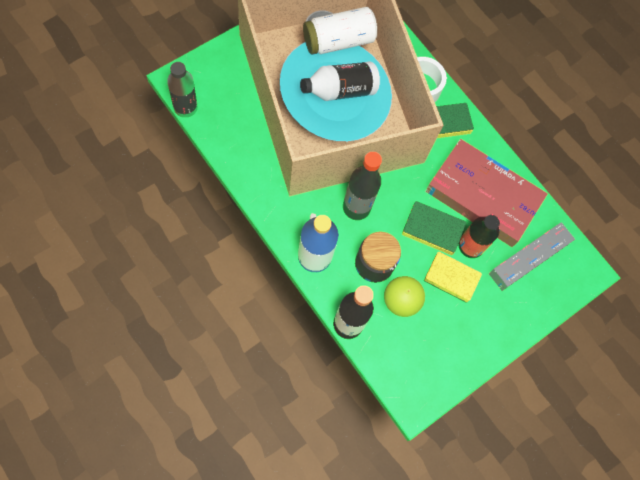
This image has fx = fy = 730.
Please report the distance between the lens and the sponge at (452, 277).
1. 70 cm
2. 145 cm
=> 2. 145 cm
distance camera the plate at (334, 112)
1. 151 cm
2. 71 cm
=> 1. 151 cm
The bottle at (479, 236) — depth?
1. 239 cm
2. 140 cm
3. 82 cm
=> 2. 140 cm
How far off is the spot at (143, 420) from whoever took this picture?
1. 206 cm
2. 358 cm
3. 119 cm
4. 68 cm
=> 1. 206 cm
